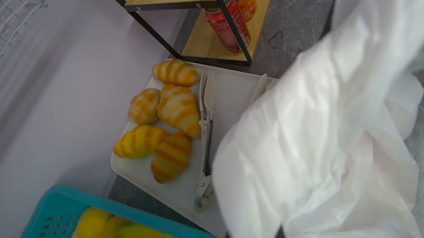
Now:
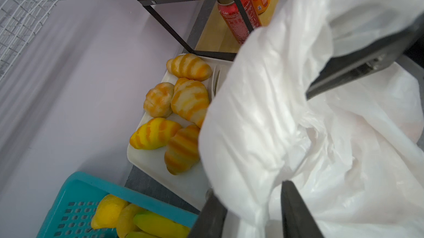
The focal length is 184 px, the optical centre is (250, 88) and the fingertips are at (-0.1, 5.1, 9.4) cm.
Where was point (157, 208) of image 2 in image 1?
[143, 220]
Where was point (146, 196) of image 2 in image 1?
[131, 208]
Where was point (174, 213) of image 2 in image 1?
[162, 224]
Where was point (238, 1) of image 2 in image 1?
[226, 11]
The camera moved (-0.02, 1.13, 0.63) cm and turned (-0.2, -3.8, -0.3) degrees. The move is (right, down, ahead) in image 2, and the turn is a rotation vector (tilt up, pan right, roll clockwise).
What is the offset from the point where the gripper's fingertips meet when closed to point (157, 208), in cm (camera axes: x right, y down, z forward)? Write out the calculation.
Same point in image 1: (143, 220)
Lens distortion: small
With the camera's turn undone = (143, 220) rotated by (0.2, 3.8, 0.3) degrees = (158, 214)
Shift in y = 214 - 208 = 6 px, too small to triangulate
Depth by eye ≈ 24.2 cm
Right of the camera ≈ -12.3 cm
Down from the camera ≈ 14.9 cm
From the fingertips = (right, down, depth) - fingertips = (-12.3, 14.9, 24.2) - (-0.1, 5.1, 9.4) = (-12.2, 9.8, 14.8) cm
Between the fingers? no
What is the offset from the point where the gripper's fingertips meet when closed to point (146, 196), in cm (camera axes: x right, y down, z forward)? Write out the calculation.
Same point in image 1: (131, 208)
Lens distortion: small
With the camera's turn undone = (131, 208) rotated by (0.2, 3.8, 0.3) degrees = (147, 202)
Shift in y = 202 - 196 = 6 px, too small to triangulate
Depth by eye ≈ 25.6 cm
Right of the camera ≈ -14.6 cm
Down from the camera ≈ 14.2 cm
From the fingertips = (right, down, depth) - fingertips = (-14.6, 14.2, 25.6) - (-0.1, 5.1, 9.4) = (-14.5, 9.1, 16.2) cm
Between the fingers? no
